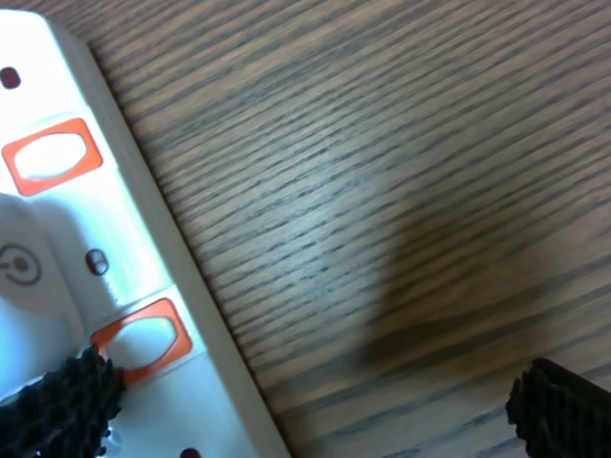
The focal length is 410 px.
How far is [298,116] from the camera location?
0.12m

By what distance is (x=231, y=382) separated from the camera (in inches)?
4.30

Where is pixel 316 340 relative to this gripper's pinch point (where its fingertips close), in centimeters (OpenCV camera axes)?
(-0.1, -0.2, 2.5)

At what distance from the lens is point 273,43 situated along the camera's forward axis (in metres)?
0.12

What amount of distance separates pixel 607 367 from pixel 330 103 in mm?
105

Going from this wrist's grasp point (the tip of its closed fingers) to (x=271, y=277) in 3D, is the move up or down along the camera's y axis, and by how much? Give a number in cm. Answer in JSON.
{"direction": "up", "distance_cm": 2.0}

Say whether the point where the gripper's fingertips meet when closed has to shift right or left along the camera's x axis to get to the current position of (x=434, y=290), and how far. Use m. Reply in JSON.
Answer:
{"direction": "right", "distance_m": 0.032}

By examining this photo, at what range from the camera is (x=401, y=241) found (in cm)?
11.6

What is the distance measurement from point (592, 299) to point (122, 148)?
0.14m

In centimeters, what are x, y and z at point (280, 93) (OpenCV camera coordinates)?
(-0.7, -4.0, 12.2)

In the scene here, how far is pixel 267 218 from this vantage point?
12.3cm

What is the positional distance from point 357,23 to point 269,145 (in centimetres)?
4.4

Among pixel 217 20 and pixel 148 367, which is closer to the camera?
pixel 148 367

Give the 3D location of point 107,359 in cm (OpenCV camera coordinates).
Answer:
(-4.5, 3.0, 9.6)

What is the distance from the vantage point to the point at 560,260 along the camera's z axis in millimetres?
108

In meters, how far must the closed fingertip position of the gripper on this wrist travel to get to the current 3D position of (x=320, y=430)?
0.03

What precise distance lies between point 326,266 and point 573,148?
7.5 centimetres

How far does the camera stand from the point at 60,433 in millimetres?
77

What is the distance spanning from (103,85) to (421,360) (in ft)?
0.41

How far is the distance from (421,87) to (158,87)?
80 mm

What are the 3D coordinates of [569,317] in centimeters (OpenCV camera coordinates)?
(7.1, 2.4, 10.8)

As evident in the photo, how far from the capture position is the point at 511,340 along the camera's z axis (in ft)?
0.36

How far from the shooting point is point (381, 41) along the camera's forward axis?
11.8 centimetres
